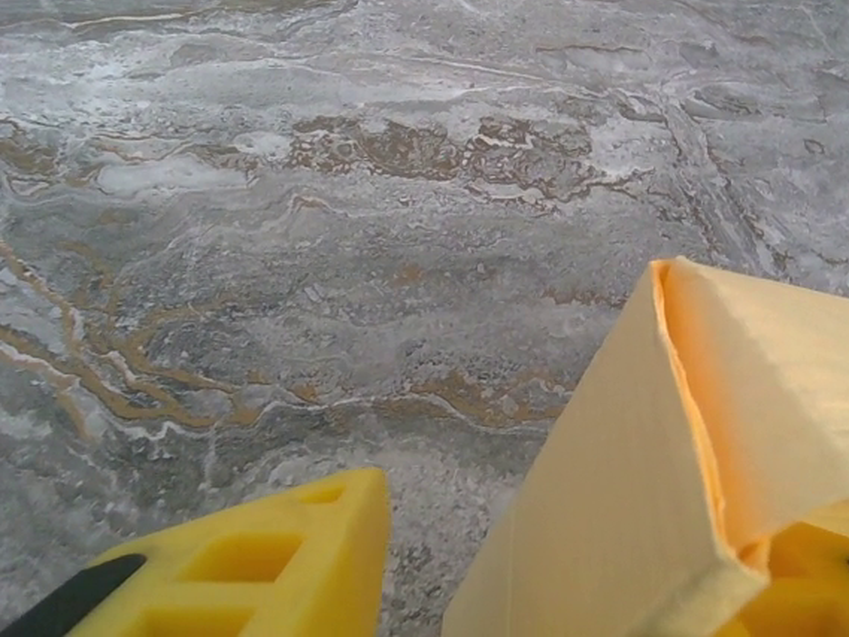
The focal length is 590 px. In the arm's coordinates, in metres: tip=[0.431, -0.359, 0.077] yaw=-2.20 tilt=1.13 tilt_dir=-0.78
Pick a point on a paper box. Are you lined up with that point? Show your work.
Paper box: at (743, 406)
Where the gripper would land if lowered straight down: (419, 571)
Error right in the image ≈ 0.014 m
Error up in the image ≈ -0.001 m
Image right, in the arm's axes = (cos(yaw), sin(yaw)) = (cos(-2.20), sin(-2.20)) = (-0.589, -0.808)
Image up, in the arm's axes = (-sin(yaw), cos(yaw)) = (0.808, -0.589)
Move = error right · image right + error up · image up = 0.014 · (-0.589, -0.808) + (-0.001) · (0.808, -0.589) = (-0.009, -0.011) m
Target = tip + move = (0.431, -0.359) + (-0.009, -0.011) = (0.422, -0.370) m
Length of the move = √((-0.009)² + (-0.011)²) = 0.014 m
Lined up (within 0.02 m)? 0.014 < 0.02, so yes
